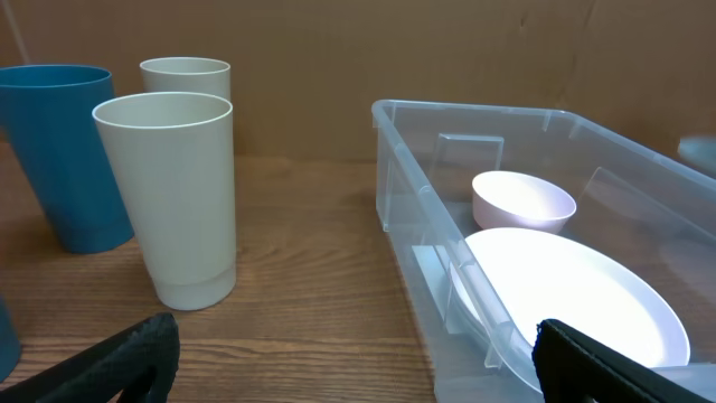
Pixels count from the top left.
Prompt: Is the white cup @ (165, 129) less or more of a hazard to an arm working on the right side of the view than to one on the left?
Response: less

Prompt: In a vertically flipped version of this photo, is the white cup @ (165, 129) on the left or right?
Response: left

Prompt: If the arm reached for the image centre instead of the separate blue cup @ (50, 94), which way would it be off from the separate blue cup @ (50, 94), right or left?
Response: right

Prompt: Say someone nudges the separate blue cup @ (50, 94) straight away from the middle of the picture. Would it slide right or left?
Response: left

